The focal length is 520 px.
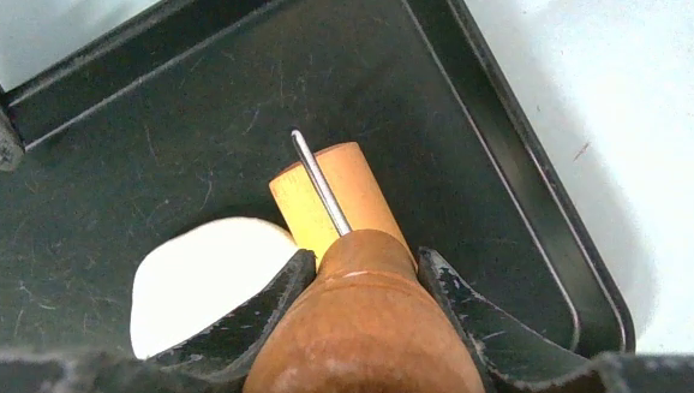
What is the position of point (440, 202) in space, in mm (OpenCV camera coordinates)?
(42, 3, 233)

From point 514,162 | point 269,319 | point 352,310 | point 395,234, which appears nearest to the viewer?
point 352,310

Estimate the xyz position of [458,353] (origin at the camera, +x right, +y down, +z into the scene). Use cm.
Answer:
(1.4, 2.0, 6.6)

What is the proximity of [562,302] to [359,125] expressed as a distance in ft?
0.41

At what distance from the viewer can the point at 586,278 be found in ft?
0.71

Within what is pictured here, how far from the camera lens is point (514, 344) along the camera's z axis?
0.264 ft

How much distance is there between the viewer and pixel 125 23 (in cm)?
20.9

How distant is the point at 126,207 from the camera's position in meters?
0.24

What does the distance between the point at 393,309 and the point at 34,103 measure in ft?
0.67

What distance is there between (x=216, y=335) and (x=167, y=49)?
0.562 feet

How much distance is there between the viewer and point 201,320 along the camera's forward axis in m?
0.23

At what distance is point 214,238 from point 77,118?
82 millimetres

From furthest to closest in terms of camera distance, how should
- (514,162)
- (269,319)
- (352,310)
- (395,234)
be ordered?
1. (514,162)
2. (395,234)
3. (269,319)
4. (352,310)

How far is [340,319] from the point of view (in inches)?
2.61

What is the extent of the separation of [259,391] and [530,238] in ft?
0.64

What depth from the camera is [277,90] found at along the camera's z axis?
0.760 feet

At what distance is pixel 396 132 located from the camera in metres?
0.23

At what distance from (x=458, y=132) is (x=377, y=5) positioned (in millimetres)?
67

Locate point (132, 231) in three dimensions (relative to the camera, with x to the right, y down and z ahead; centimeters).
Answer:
(-9.7, 1.6, 23.7)

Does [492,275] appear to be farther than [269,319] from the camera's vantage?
Yes

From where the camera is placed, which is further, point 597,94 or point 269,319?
point 597,94

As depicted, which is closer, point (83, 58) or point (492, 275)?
point (83, 58)

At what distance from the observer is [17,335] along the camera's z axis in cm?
24.1
